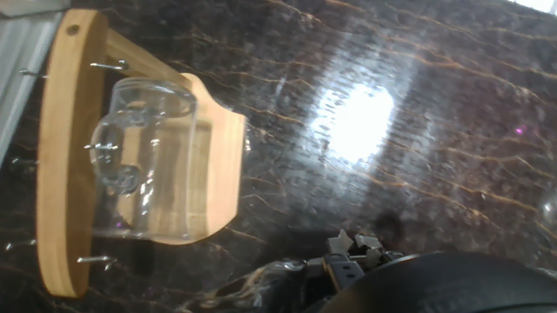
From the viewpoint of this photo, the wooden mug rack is 10.1 in away.
